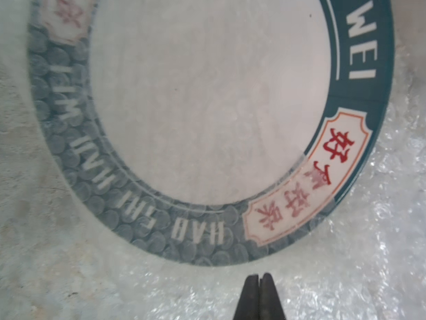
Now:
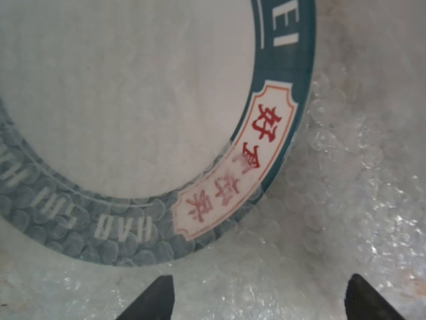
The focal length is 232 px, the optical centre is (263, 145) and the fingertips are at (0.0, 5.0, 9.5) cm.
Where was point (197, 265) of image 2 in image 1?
[267, 267]
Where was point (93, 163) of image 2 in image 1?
[174, 172]
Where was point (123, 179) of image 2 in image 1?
[200, 187]
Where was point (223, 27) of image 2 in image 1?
[302, 59]
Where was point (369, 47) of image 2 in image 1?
out of view
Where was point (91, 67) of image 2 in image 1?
[180, 88]
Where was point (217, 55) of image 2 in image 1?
[295, 83]
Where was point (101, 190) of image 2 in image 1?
[180, 195]
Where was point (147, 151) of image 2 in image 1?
[223, 163]
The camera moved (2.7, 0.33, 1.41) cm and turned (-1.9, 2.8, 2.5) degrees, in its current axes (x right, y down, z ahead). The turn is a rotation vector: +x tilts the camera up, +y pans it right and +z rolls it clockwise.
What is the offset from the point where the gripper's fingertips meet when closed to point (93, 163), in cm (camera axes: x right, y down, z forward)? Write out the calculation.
In image 1: (174, 172)
Lens distortion: small
Corrected for the turn = (174, 172) rotated by (1.9, -2.8, -2.5) degrees = (162, 169)
Disparity in x = 162 − 93 = 69 px
Pixels from centre = 162 − 263 = -101 px
Depth = (focal length × move right − pixels from centre × move ahead) / disparity = (232 × 2.7 − (-101) × 1.41) / 69 = (626.4 − (-142.41)) / 69 = 768.81 / 69 = 11.1 cm
Right of the camera = (x − centre x) × depth / focal length = (93 − 263) × 11.1 / 232 = -8.1 cm
Down from the camera = (y − centre y) × depth / focal length = (163 − 145) × 11.1 / 232 = 0.9 cm
Offset = (right, down, depth) − fingertips = (-8.1, 0.9, 11.1) − (0.0, 5.0, 9.5) = (-8.1, -4.1, 1.6) cm
Between the fingers? no
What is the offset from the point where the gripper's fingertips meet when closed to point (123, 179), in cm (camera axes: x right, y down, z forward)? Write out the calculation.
In image 1: (200, 187)
Lens distortion: small
Corrected for the turn = (200, 187) rotated by (1.9, -2.8, -2.5) degrees = (190, 183)
Disparity in x = 190 − 123 = 67 px
Pixels from centre = 190 − 263 = -73 px
Depth = (focal length × move right − pixels from centre × move ahead) / disparity = (232 × 2.7 − (-73) × 1.41) / 67 = (626.4 − (-102.93)) / 67 = 729.33 / 67 = 10.9 cm
Right of the camera = (x − centre x) × depth / focal length = (123 − 263) × 10.9 / 232 = -6.6 cm
Down from the camera = (y − centre y) × depth / focal length = (179 − 145) × 10.9 / 232 = 1.6 cm
Offset = (right, down, depth) − fingertips = (-6.6, 1.6, 10.9) − (0.0, 5.0, 9.5) = (-6.6, -3.4, 1.4) cm
Between the fingers? no
